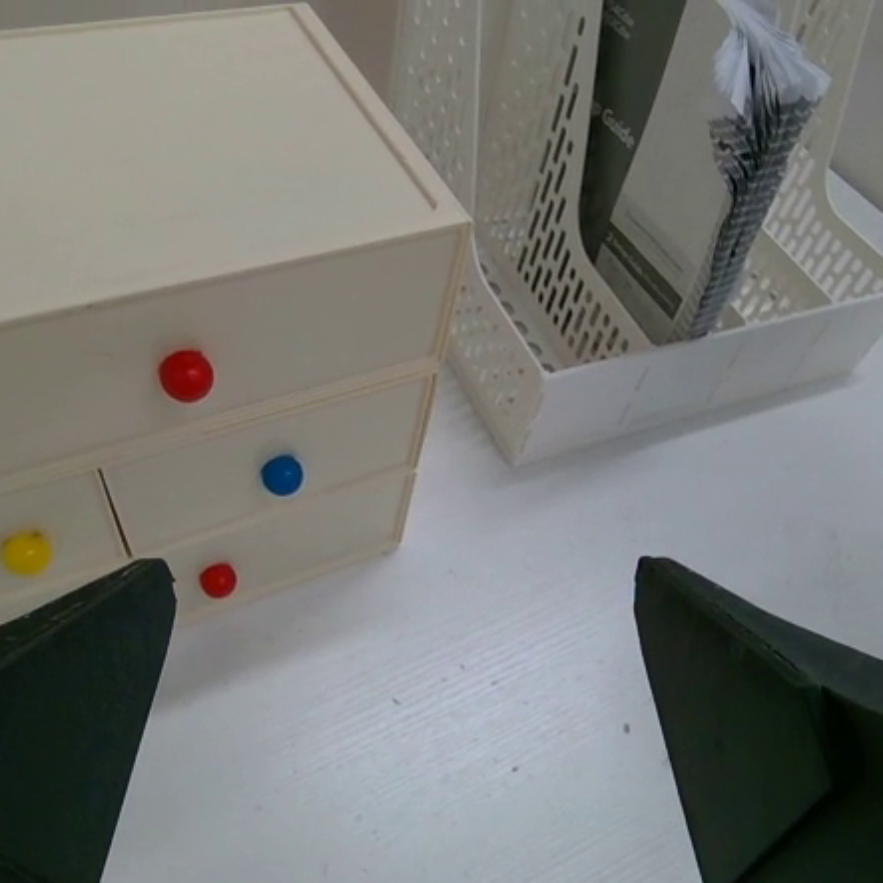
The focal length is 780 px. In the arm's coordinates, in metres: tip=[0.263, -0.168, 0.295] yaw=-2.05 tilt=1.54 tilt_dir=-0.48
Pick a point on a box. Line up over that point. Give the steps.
Box: pixel (84, 200)
Where the gripper would land: (339, 878)
Offset right in the image: about -0.109 m
Offset up in the image: about 0.165 m
Image right, in the arm's axes = (cos(yaw), sin(yaw)) = (cos(-2.05), sin(-2.05)) = (-0.461, -0.887)
Image up, in the arm's axes = (-sin(yaw), cos(yaw)) = (0.887, -0.461)
Move = offset right * image right + offset up * image up = -0.109 * (-0.461, -0.887) + 0.165 * (0.887, -0.461) = (0.197, 0.021) m
Goal = tip + move = (0.263, -0.168) + (0.197, 0.021) = (0.460, -0.147) m
Distance to move = sqrt(0.197^2 + 0.021^2) = 0.198 m
Already lined up (within 0.02 m)? 0.198 >= 0.02, so no
